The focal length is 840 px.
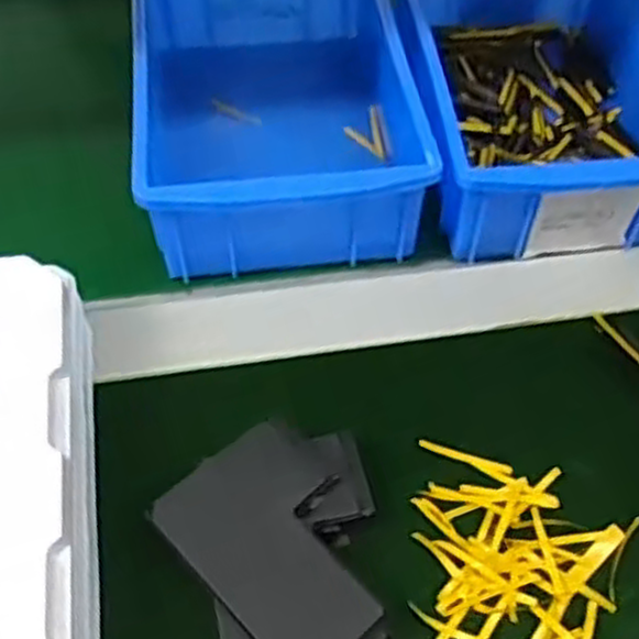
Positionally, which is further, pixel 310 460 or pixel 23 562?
pixel 310 460

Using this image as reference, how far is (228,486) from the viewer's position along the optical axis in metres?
0.321

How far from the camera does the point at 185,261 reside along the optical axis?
0.394m

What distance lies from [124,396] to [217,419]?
0.161 feet

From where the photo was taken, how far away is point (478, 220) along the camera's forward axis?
0.392 metres

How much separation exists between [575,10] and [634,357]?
260mm

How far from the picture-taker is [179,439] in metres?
0.428

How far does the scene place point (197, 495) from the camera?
1.046ft

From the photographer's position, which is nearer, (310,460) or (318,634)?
(318,634)

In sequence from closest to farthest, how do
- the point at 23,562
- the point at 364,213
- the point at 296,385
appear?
the point at 23,562 → the point at 364,213 → the point at 296,385

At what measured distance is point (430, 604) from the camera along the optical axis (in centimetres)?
30.7

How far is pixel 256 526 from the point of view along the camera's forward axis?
1.017 ft

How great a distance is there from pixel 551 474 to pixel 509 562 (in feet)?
0.146

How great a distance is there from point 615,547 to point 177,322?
21.7 cm

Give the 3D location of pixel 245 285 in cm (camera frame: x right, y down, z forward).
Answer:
(-3.6, -1.6, 41.4)

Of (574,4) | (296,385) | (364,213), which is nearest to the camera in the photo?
(364,213)

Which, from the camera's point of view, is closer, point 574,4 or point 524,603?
point 524,603

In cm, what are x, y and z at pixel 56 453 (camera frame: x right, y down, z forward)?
(-9.3, 4.8, 29.9)

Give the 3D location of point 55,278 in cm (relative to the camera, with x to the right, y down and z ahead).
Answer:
(-10.7, -1.6, 34.6)

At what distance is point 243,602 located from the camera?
0.956ft

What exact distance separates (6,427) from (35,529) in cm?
4.3

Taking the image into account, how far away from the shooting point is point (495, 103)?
47.9 cm
